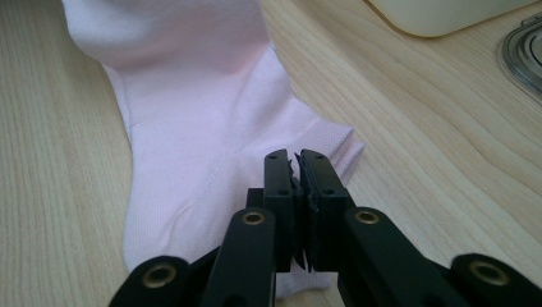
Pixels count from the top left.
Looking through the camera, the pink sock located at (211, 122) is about 0.12 meters away.
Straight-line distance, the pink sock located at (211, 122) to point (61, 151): 0.07 meters.
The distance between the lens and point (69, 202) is 0.12 meters.
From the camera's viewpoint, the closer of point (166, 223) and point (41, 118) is point (166, 223).
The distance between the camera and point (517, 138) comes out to 0.14 meters.
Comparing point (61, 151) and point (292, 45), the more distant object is point (292, 45).
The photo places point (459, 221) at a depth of 0.12 meters.
